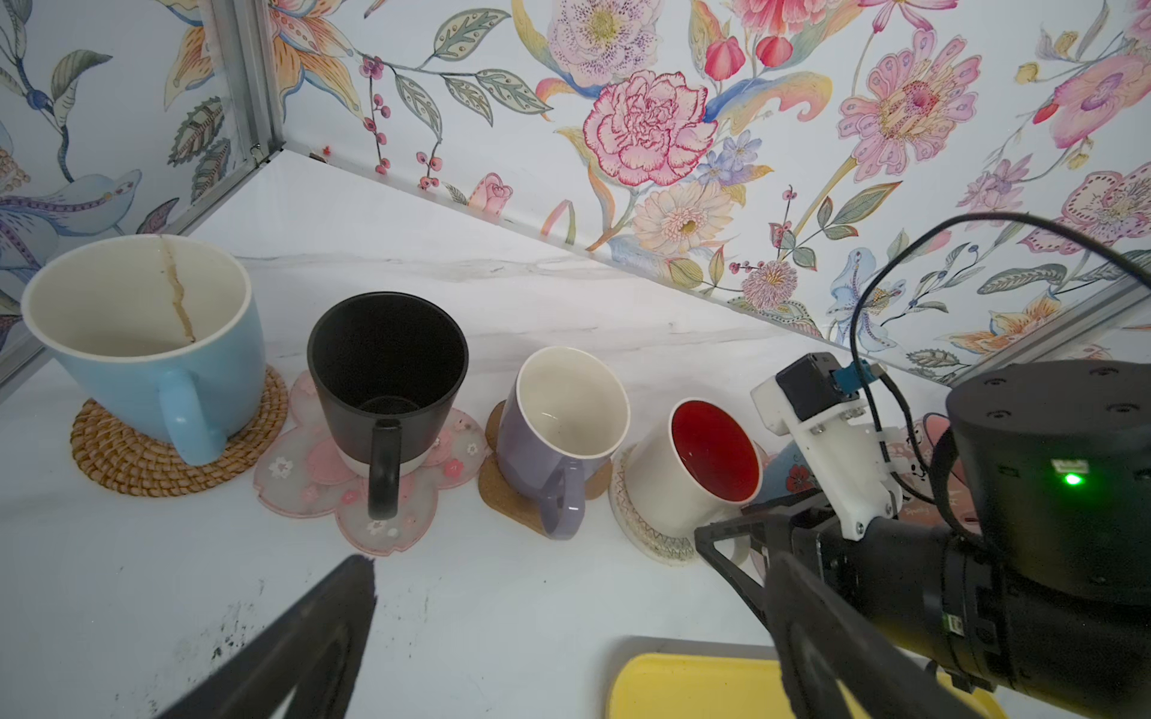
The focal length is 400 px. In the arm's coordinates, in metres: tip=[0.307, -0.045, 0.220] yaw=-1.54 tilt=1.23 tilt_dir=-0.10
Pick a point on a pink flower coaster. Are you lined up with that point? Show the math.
Pink flower coaster: at (306, 483)
Spot straight below the gripper: (444, 685)
Error right in the image ≈ -0.113 m
Error up in the image ≈ 0.100 m
Image right, in the arm's axes = (cos(yaw), sin(yaw)) = (cos(-1.54), sin(-1.54)) = (0.031, -1.000)
Image up, in the arm's axes = (-sin(yaw), cos(yaw)) = (1.000, 0.031)
Move = error right · image right + error up · image up = -0.113 · (0.031, -1.000) + 0.100 · (1.000, 0.031) = (0.096, 0.116) m
Goal = tip + move = (0.307, -0.045) + (0.096, 0.116) = (0.403, 0.071) m
Length of the move = √(0.096² + 0.116²) = 0.151 m
Lined up (within 0.02 m)? 0.151 ≥ 0.02, so no
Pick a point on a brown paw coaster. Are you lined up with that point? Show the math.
Brown paw coaster: at (505, 500)
Spot straight below the gripper: (444, 685)
Error right in the image ≈ 0.025 m
Error up in the image ≈ 0.107 m
Image right, in the arm's axes = (cos(yaw), sin(yaw)) = (cos(-1.54), sin(-1.54)) = (0.031, -1.000)
Image up, in the arm's axes = (-sin(yaw), cos(yaw)) = (1.000, 0.031)
Move = error right · image right + error up · image up = 0.025 · (0.031, -1.000) + 0.107 · (1.000, 0.031) = (0.108, -0.022) m
Goal = tip + move = (0.307, -0.045) + (0.108, -0.022) = (0.415, -0.067) m
Length of the move = √(0.108² + (-0.022)²) = 0.110 m
Lined up (within 0.02 m)? 0.110 ≥ 0.02, so no
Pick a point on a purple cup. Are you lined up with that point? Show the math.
Purple cup: at (541, 450)
Spot straight below the gripper: (444, 685)
Error right in the image ≈ 0.030 m
Error up in the image ≈ 0.107 m
Image right, in the arm's axes = (cos(yaw), sin(yaw)) = (cos(-1.54), sin(-1.54)) = (0.031, -1.000)
Image up, in the arm's axes = (-sin(yaw), cos(yaw)) = (1.000, 0.031)
Move = error right · image right + error up · image up = 0.030 · (0.031, -1.000) + 0.107 · (1.000, 0.031) = (0.108, -0.027) m
Goal = tip + move = (0.307, -0.045) + (0.108, -0.027) = (0.415, -0.072) m
Length of the move = √(0.108² + (-0.027)²) = 0.111 m
Lined up (within 0.02 m)? 0.111 ≥ 0.02, so no
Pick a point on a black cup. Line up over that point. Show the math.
Black cup: at (385, 343)
Spot straight below the gripper: (444, 685)
Error right in the image ≈ -0.084 m
Error up in the image ≈ 0.173 m
Image right, in the arm's axes = (cos(yaw), sin(yaw)) = (cos(-1.54), sin(-1.54)) = (0.031, -1.000)
Image up, in the arm's axes = (-sin(yaw), cos(yaw)) = (1.000, 0.031)
Move = error right · image right + error up · image up = -0.084 · (0.031, -1.000) + 0.173 · (1.000, 0.031) = (0.170, 0.089) m
Goal = tip + move = (0.307, -0.045) + (0.170, 0.089) = (0.477, 0.044) m
Length of the move = √(0.170² + 0.089²) = 0.192 m
Already lined up (within 0.02 m)? 0.192 ≥ 0.02, so no
